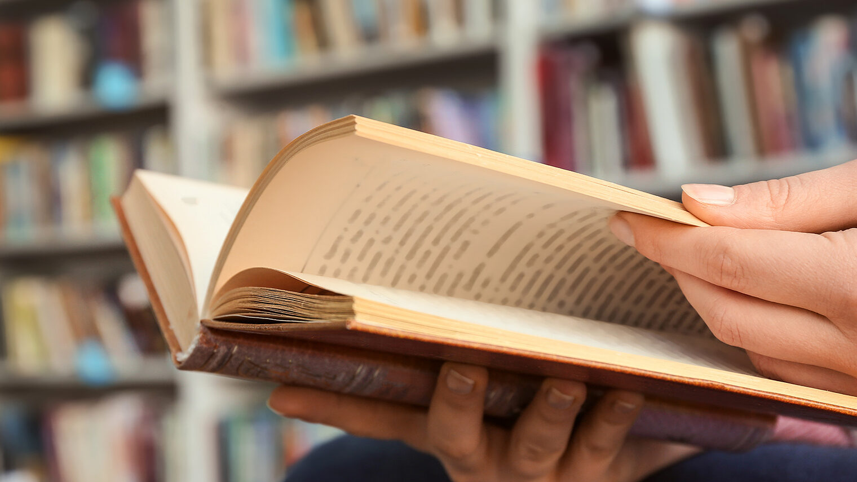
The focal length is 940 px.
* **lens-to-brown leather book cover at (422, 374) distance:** 285 mm
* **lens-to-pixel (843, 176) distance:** 262 mm
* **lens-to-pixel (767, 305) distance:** 258 mm
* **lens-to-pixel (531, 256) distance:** 303 mm
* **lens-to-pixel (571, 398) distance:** 275 mm
